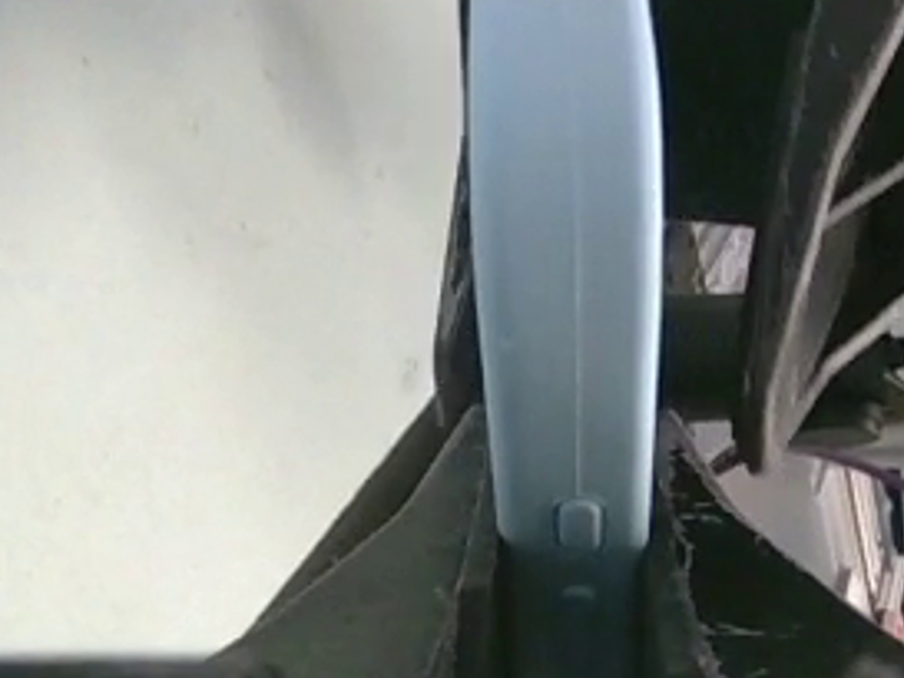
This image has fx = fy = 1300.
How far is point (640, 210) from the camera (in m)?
0.084
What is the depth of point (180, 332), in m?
0.353
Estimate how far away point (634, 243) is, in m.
0.084
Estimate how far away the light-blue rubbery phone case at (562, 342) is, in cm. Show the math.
Real size ~ 1.2 cm
Endpoints: (481, 342), (657, 342)
Size in pixels = 657 - 481 = 176 px
Distance = focal length * real size / size in pixels = 1300 * 1.2 / 176 = 8.9 cm
